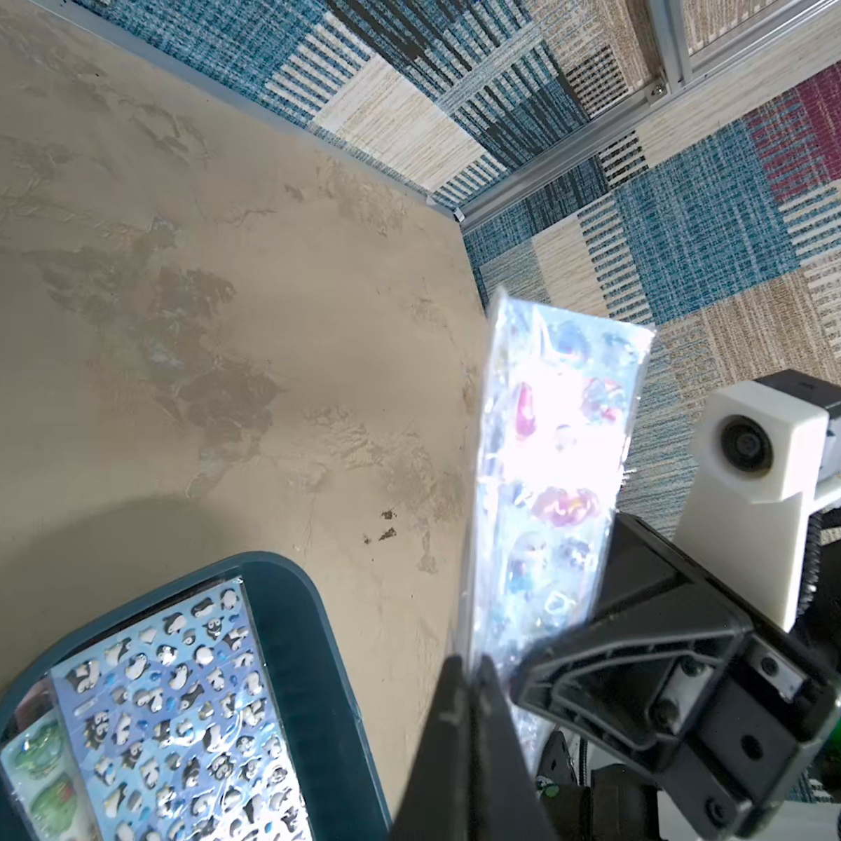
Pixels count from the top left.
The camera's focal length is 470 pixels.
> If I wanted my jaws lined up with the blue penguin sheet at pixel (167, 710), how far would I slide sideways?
154 mm left, more or less.
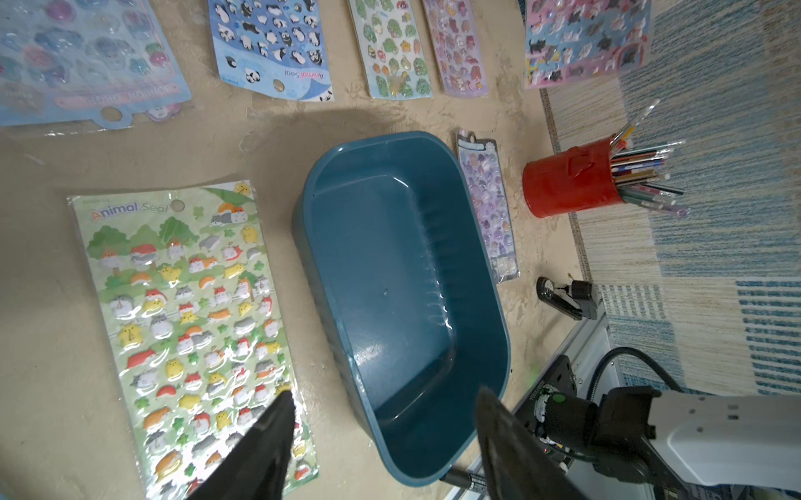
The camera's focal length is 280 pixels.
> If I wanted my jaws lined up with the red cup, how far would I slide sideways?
260 mm right, more or less.
